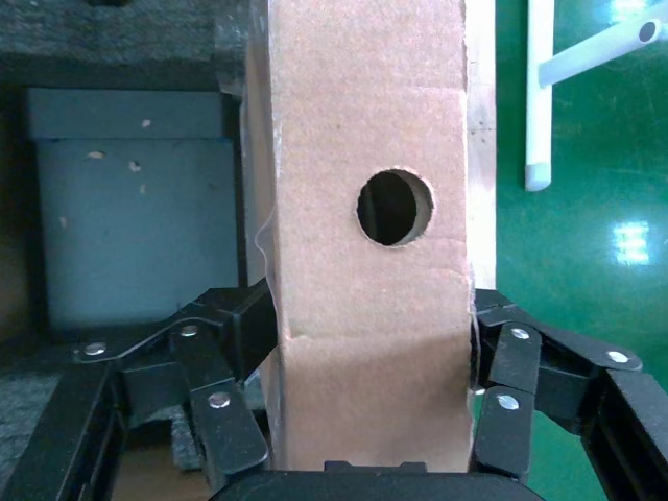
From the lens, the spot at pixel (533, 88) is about 1.113m away.
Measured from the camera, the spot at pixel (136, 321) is 0.411m away.
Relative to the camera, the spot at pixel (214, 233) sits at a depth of 0.417m.
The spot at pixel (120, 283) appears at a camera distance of 0.404m.
